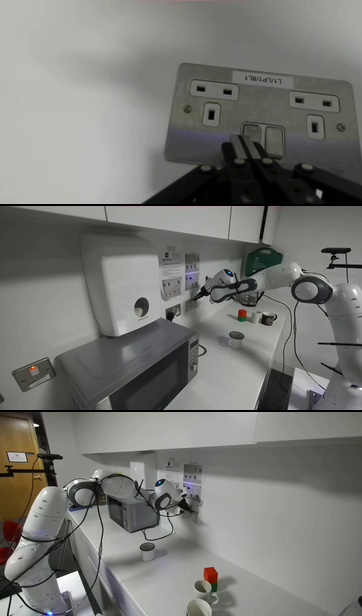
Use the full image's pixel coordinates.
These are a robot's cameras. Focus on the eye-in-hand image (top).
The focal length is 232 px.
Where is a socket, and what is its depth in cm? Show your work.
Position in the image: (265, 108)
Opposite edges: (170, 110), (358, 132)
Size in pixels = √((358 − 170)² + (132 − 110)²) = 189 px
Real size ≈ 14.6 cm
Depth = focal length × real size / size in pixels = 232 × 14.6 / 189 = 17.9 cm
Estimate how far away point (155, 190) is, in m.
0.17
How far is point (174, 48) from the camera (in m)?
0.21
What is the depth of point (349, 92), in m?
0.19
